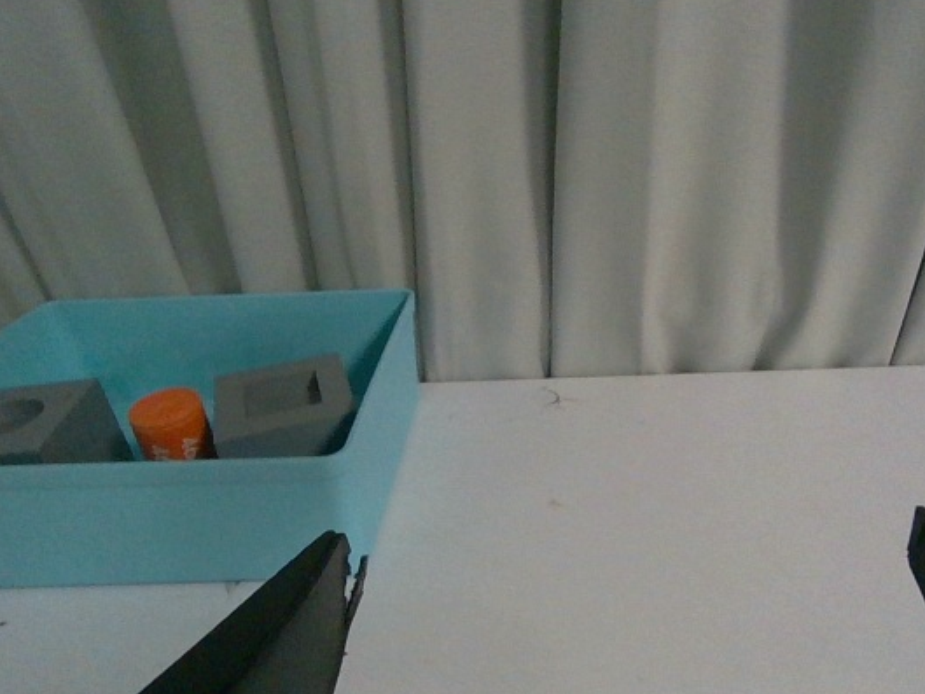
Sideways distance, fingertips to the orange cylinder at column 170, row 425 (inches)? Just the number. Positive means left.
Answer:
+10.0
Question for the scene: gripper goes 5.7 in ahead in its facing direction — is the orange cylinder at column 170, row 425 still beyond it?
Answer:
yes
